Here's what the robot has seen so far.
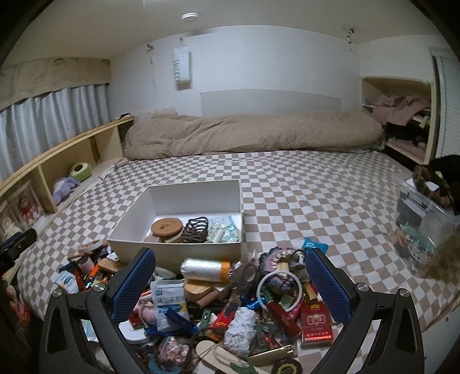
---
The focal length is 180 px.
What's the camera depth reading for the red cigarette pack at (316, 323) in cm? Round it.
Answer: 22 centimetres.
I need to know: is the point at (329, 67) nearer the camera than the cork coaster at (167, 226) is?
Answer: No.
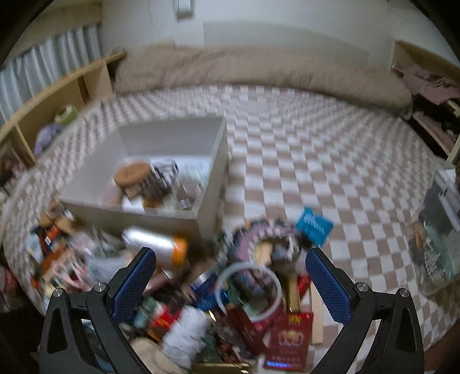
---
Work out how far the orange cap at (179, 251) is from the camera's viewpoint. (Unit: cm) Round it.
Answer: 20 centimetres.
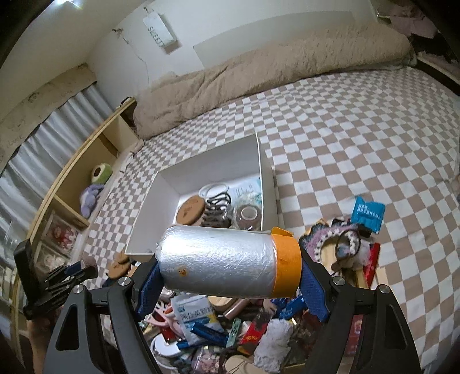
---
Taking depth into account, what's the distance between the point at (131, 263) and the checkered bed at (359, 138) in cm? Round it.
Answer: 72 centimetres.
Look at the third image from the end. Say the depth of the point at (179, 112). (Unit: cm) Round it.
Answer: 129 centimetres.
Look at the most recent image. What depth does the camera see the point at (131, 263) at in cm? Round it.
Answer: 42 centimetres.
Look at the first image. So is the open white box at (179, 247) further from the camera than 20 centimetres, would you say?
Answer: Yes.
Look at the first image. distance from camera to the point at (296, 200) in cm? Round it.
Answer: 59 centimetres.
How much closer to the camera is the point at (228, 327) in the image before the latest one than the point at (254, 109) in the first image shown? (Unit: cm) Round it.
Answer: 108 centimetres.
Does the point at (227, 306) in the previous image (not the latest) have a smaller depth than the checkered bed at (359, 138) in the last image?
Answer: Yes.
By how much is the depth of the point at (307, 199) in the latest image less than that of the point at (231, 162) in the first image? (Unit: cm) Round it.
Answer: 59 centimetres.
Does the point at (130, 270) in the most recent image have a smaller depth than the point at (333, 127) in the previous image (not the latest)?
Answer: Yes.
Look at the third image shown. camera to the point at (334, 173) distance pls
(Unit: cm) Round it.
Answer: 36 centimetres.
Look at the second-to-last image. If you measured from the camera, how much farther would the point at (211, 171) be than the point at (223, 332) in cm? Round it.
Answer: 8 centimetres.
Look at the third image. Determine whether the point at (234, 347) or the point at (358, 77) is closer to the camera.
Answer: The point at (234, 347).
